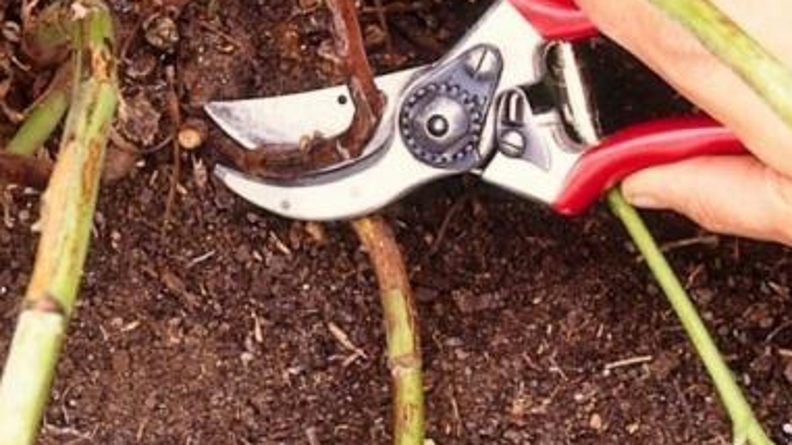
<question>Report the depth value at the curved blade of shears at 339,184.</question>
<answer>about 723 millimetres</answer>
<question>How far would I have to move to get from the pruning shears at 468,123 to the curved blade of shears at 339,184 in a straight line?</question>
<answer>about 42 millimetres</answer>
